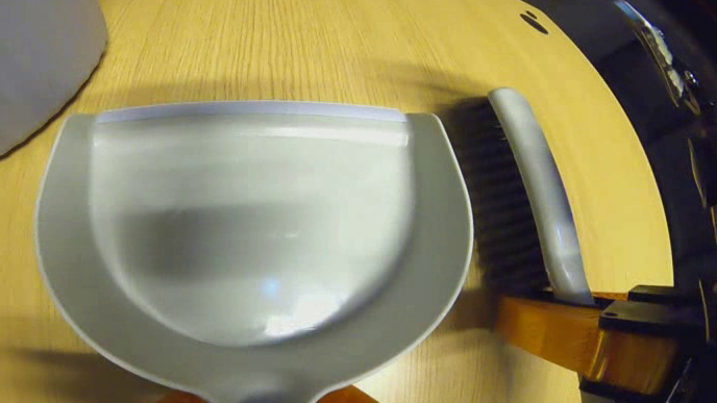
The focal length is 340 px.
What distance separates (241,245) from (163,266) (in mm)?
37

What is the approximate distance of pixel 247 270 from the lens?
0.137 metres

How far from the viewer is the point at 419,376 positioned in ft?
0.477

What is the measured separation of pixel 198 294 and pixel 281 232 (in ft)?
0.161

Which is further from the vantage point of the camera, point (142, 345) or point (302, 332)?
point (302, 332)

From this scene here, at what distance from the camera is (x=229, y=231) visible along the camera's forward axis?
139 millimetres

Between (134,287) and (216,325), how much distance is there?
42 millimetres

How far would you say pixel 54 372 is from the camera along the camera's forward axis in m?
0.084

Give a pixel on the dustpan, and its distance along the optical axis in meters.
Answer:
[254,216], 0.144 meters

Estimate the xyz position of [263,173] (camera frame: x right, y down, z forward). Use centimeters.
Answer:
(-4.3, -1.5, 15.0)

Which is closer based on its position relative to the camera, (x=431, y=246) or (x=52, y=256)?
(x=52, y=256)

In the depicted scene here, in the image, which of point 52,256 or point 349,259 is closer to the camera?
point 52,256

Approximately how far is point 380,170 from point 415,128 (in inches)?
1.39

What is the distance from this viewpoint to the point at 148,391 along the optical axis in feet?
0.326

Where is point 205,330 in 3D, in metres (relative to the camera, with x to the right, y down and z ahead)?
(-0.064, 0.063, 0.122)

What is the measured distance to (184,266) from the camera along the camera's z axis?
12.8 centimetres

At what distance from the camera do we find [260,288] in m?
0.136

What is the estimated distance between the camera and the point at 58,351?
0.292ft
